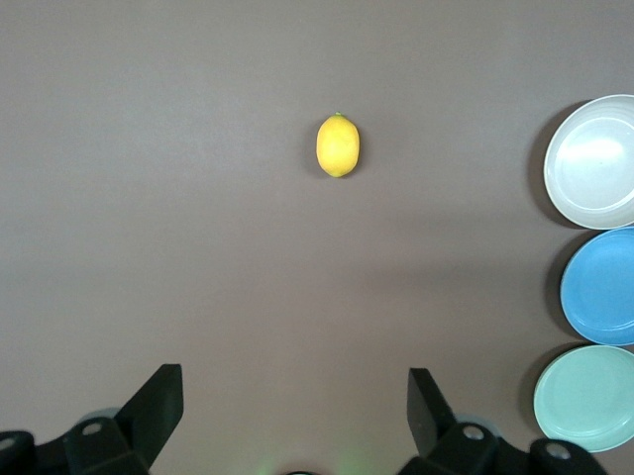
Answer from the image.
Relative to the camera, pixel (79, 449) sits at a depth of 10 cm.
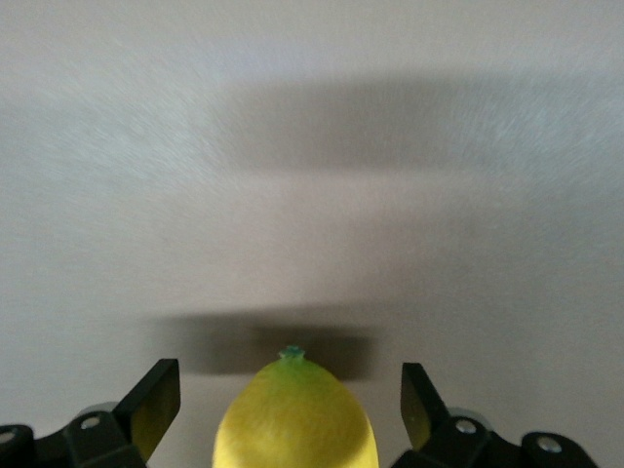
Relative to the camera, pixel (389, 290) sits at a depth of 15 cm.
